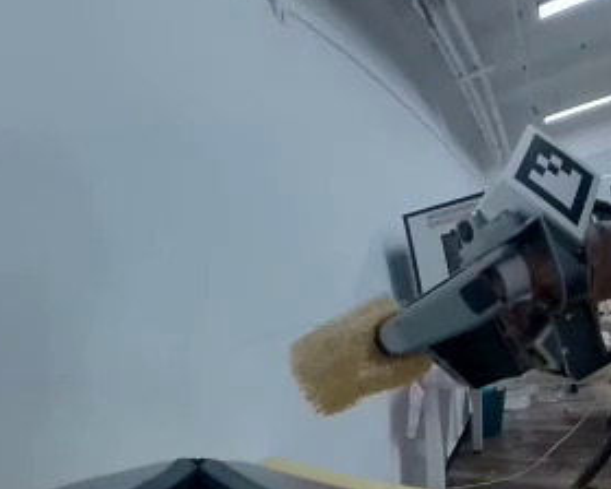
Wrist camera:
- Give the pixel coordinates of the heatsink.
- not in frame
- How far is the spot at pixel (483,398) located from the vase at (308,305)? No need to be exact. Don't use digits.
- no vase in view
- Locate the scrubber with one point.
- (341,359)
